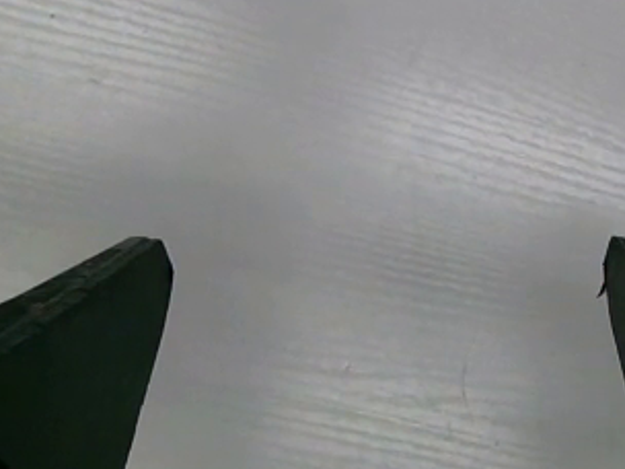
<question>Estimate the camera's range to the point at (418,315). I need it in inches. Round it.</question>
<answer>It's roughly 11 inches from the lens.</answer>
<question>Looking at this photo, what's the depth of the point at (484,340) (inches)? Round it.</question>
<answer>That's 11 inches.</answer>
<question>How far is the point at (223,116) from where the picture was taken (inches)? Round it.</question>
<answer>It's about 10 inches away.</answer>
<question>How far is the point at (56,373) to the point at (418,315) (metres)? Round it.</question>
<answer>Roughly 0.18 metres in a straight line.</answer>
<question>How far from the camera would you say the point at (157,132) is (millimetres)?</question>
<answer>The depth is 254 millimetres.</answer>
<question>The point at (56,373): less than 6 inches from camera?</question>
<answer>yes</answer>
